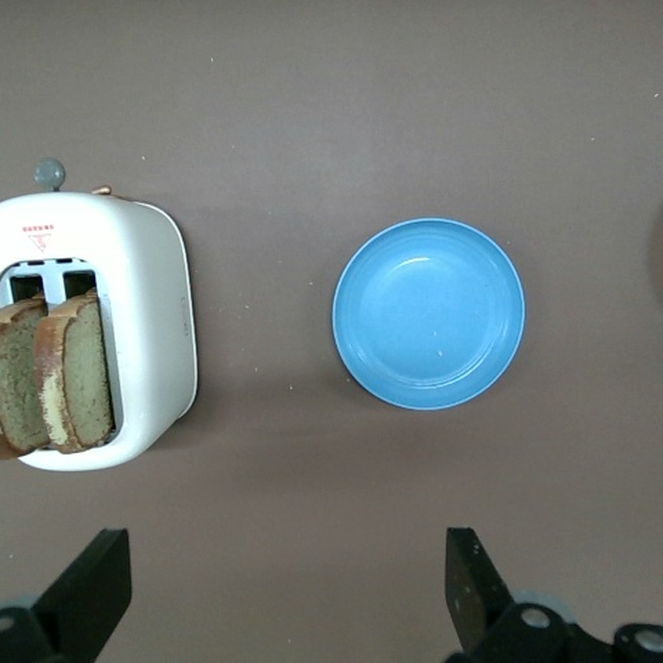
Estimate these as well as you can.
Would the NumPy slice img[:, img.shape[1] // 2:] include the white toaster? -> no
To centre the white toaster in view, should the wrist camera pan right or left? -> left
